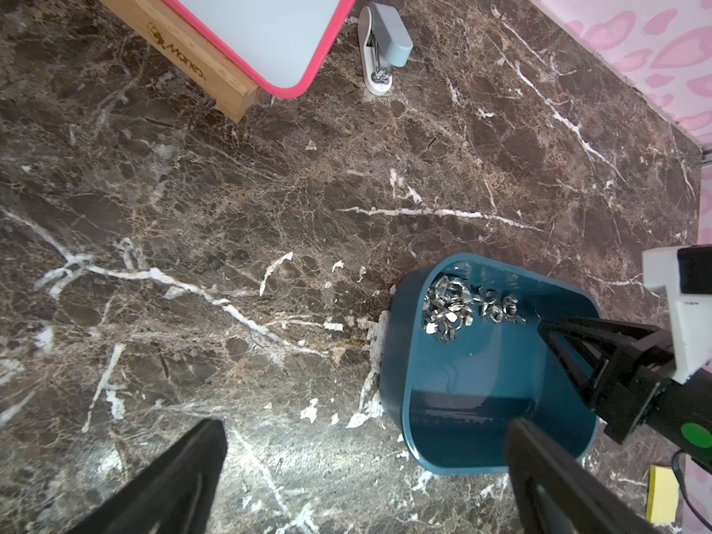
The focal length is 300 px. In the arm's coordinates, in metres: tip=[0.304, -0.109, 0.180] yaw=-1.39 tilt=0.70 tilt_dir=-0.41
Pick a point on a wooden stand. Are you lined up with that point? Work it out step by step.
Wooden stand: at (153, 19)
Spot straight below the gripper: (277, 351)
Error right in the image ~ -0.085 m
Error up in the image ~ 0.188 m
Image right, in the arm's axes = (cos(yaw), sin(yaw)) = (cos(-1.39), sin(-1.39)) = (0.180, -0.984)
Image up, in the arm's axes = (-sin(yaw), cos(yaw)) = (0.984, 0.180)
Move = error right * image right + error up * image up = -0.085 * (0.180, -0.984) + 0.188 * (0.984, 0.180) = (0.170, 0.117) m
Target = tip + move = (0.304, -0.109) + (0.170, 0.117) = (0.474, 0.008) m
Distance to move = sqrt(0.170**2 + 0.117**2) = 0.206 m
Lined up (within 0.02 m)? 0.206 >= 0.02, so no
